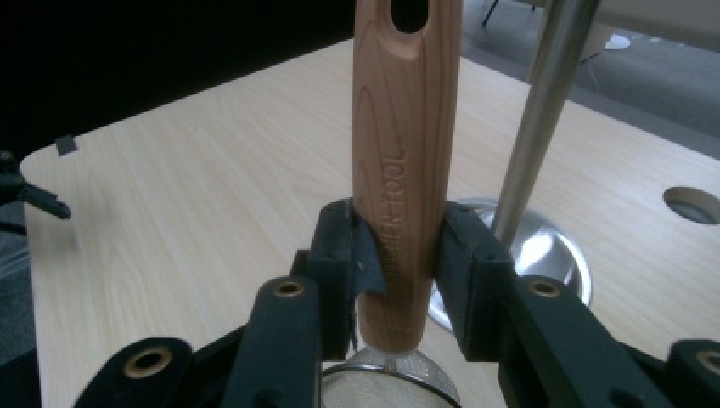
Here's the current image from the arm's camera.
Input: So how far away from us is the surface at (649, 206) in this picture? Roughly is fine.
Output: I'd say 0.33 m.
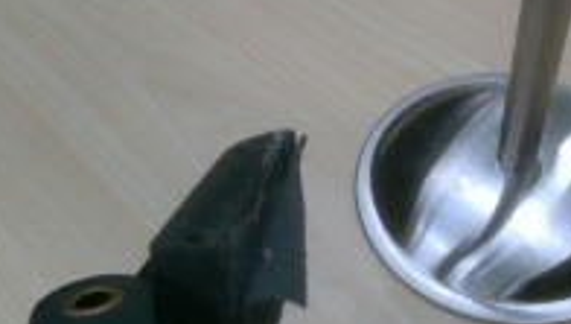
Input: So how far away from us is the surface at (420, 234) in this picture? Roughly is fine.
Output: I'd say 0.27 m.
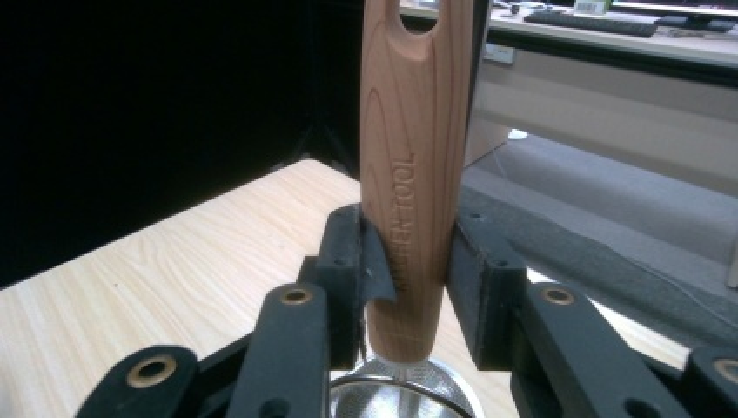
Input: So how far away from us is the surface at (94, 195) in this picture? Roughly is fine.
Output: I'd say 1.04 m.
